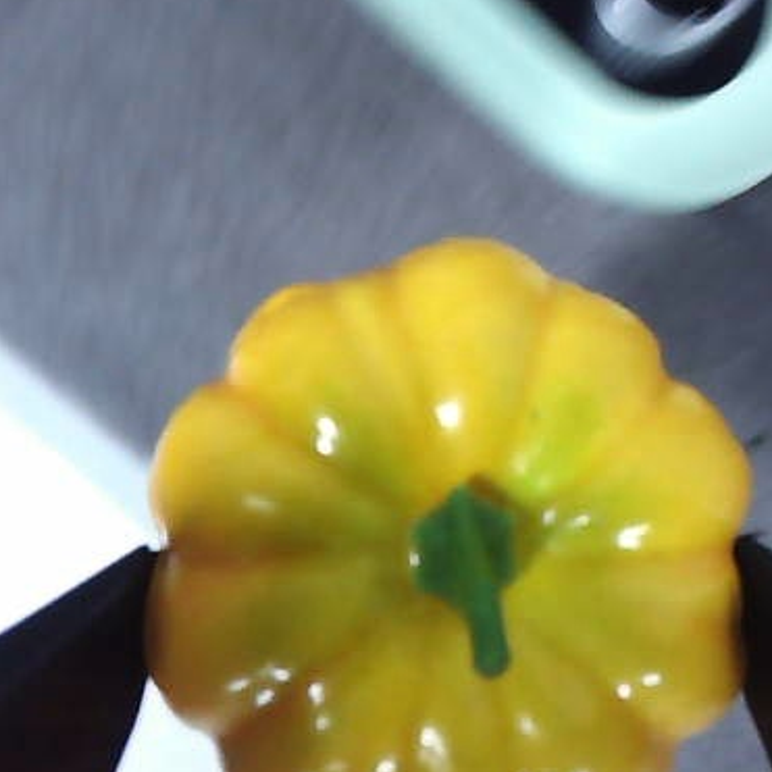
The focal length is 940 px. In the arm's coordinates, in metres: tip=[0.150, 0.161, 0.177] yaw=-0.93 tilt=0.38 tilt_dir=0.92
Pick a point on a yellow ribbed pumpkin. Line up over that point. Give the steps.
Yellow ribbed pumpkin: at (452, 550)
Going straight down, the gripper lands at: (448, 573)
Error right in the image ≈ 0.002 m
Error up in the image ≈ 0.010 m
Image right, in the arm's axes = (cos(yaw), sin(yaw)) = (cos(-0.93), sin(-0.93)) = (0.598, -0.802)
Image up, in the arm's axes = (-sin(yaw), cos(yaw)) = (0.802, 0.598)
Move = error right · image right + error up · image up = 0.002 · (0.598, -0.802) + 0.010 · (0.802, 0.598) = (0.009, 0.004) m
New position = tip + move = (0.150, 0.161) + (0.009, 0.004) = (0.159, 0.165) m
Length of the move = √(0.009² + 0.004²) = 0.010 m
Lined up already (within 0.02 m)? 0.010 < 0.02, so yes
